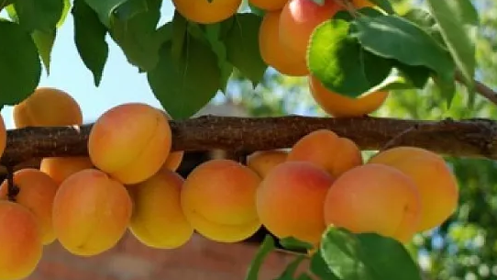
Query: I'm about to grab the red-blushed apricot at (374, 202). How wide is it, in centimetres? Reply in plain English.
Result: Somewhere near 4.0 centimeters.
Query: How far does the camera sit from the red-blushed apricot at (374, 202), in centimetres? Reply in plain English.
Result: The depth is 65.5 centimeters.
